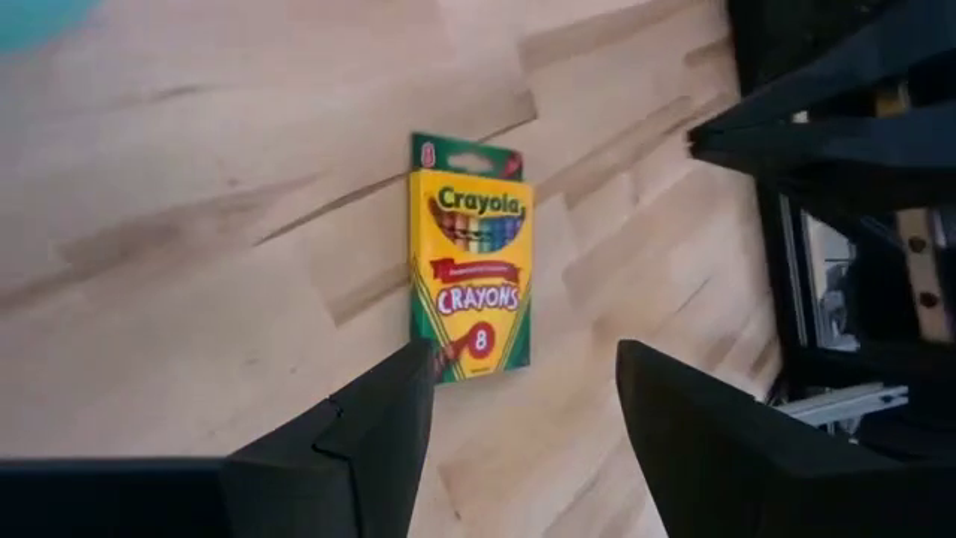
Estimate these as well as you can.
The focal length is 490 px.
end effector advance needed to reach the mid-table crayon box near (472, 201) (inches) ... 5.1
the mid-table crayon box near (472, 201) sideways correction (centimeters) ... left: 1.5
